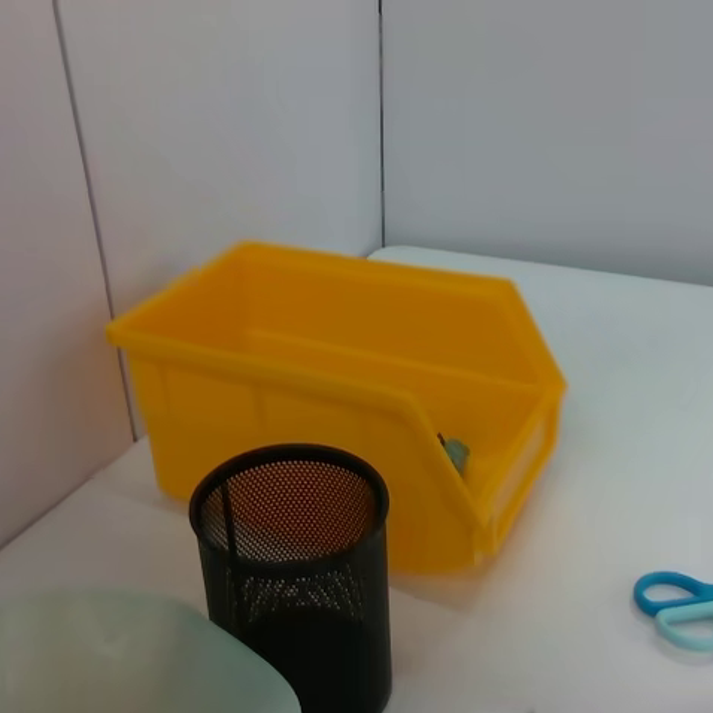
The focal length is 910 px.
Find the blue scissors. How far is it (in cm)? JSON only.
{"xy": [697, 604], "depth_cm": 43.5}
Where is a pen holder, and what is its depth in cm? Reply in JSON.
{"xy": [294, 583], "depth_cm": 34.7}
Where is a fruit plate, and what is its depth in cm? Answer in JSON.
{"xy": [72, 657], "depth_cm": 39.5}
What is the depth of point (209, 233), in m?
0.652
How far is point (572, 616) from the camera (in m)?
0.446
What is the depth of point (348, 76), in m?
0.799
